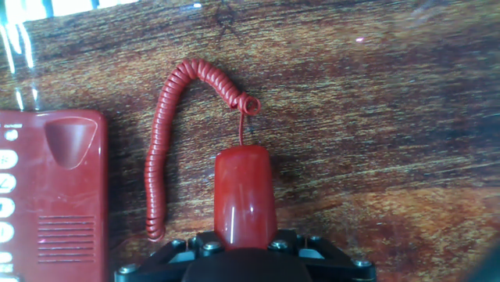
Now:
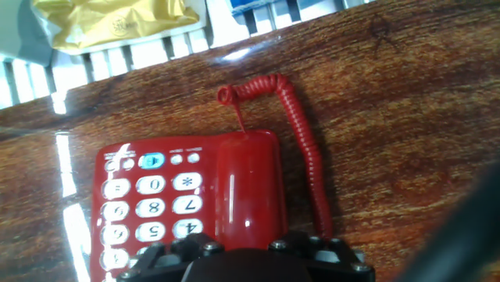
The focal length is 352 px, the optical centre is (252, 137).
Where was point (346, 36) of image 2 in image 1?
[191, 21]
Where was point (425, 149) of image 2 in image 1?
[258, 144]
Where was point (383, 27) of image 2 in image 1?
[229, 16]
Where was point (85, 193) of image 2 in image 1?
out of view
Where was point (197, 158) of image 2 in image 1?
[15, 136]
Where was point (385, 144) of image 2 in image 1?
[222, 136]
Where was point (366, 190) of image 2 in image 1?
[201, 179]
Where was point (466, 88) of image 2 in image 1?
[302, 87]
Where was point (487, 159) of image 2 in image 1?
[314, 158]
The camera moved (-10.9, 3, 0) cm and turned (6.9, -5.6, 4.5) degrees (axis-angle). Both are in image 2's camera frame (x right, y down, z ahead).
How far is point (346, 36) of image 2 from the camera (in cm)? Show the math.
Same point in image 1: (191, 21)
Lens distortion: small
Without the rotation = (191, 21) rotated by (-6.9, 5.6, -4.5) degrees = (220, 71)
Shift in x = 220 − 346 = -126 px
Pixels from centre = 220 − 252 = -32 px
Depth = (focal length × move right − pixels from centre × move ahead) ÷ shift = (352 × (-10.9) − (-32) × 0) ÷ (-126) = (-3836.8 − 0) ÷ (-126) = -3836.8 ÷ (-126) = 30.5 cm
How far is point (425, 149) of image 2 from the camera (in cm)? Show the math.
Same point in image 1: (258, 144)
Lens distortion: small
Without the rotation = (258, 144) rotated by (-6.9, 5.6, -4.5) degrees = (295, 185)
Shift in x = 295 − 425 = -130 px
Pixels from centre = 295 − 252 = 43 px
Depth = (focal length × move right − pixels from centre × move ahead) ÷ shift = (352 × (-10.9) − 43 × 0) ÷ (-130) = (-3836.8 − 0) ÷ (-130) = -3836.8 ÷ (-130) = 29.5 cm
